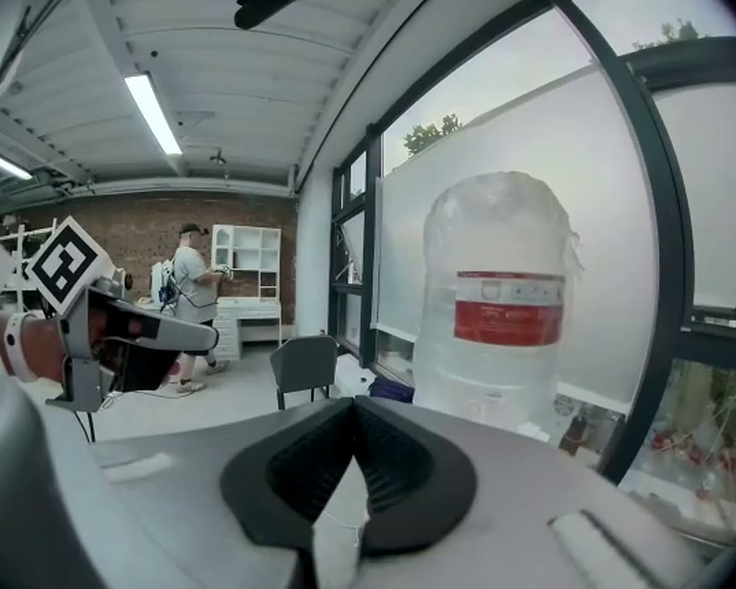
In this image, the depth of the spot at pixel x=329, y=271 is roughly 2.54 meters.
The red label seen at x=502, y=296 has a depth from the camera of 0.25 meters.
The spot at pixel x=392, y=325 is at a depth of 1.55 meters.
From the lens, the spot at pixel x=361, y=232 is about 2.03 meters away.
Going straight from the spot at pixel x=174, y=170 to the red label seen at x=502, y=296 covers 3.86 meters.
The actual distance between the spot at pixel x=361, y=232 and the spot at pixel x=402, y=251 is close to 0.73 meters.
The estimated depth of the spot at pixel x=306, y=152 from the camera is 2.28 meters.
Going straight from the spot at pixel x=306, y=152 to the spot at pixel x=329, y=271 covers 1.59 meters.
